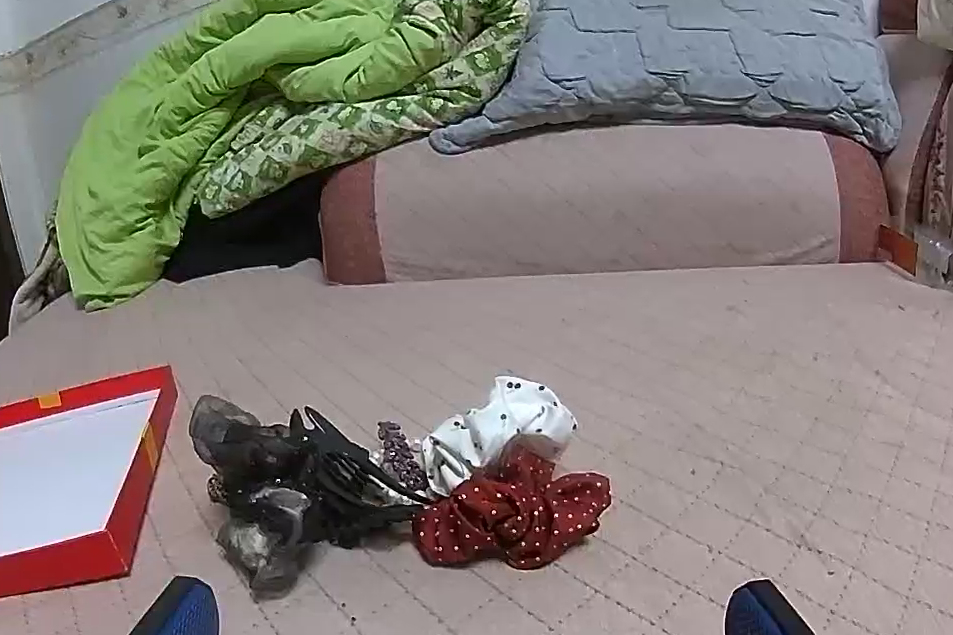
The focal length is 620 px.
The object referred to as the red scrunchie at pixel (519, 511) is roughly 3.4 inches long.
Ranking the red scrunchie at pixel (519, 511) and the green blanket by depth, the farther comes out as the green blanket.
